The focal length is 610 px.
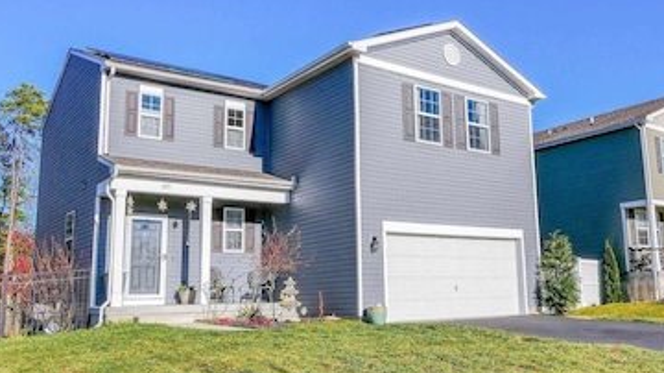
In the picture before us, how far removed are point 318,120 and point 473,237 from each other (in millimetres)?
5055

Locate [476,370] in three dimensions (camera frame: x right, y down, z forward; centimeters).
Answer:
(174, 219, 706)

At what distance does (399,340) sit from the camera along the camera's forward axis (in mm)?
9188

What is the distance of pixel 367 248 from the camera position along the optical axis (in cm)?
1373

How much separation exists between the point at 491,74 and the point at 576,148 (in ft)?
26.9

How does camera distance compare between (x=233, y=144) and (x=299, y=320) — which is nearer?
(x=299, y=320)

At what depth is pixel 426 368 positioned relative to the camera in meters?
7.25

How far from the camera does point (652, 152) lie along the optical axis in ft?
68.5

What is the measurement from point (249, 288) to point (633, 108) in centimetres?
1729

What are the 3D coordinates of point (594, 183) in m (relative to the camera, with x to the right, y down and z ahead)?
(10.03, -0.11, 22.21)

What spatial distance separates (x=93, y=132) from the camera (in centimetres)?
1618

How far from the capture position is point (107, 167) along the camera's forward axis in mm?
14768

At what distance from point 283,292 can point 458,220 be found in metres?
4.79

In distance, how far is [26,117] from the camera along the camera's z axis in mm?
32029

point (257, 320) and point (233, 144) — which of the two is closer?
point (257, 320)

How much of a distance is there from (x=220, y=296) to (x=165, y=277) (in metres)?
1.39

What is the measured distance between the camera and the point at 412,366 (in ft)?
24.2

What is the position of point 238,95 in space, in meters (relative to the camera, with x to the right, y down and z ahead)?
(-2.56, -2.56, 17.38)

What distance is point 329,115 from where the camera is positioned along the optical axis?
15.1 meters

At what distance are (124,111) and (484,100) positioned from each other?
950 centimetres
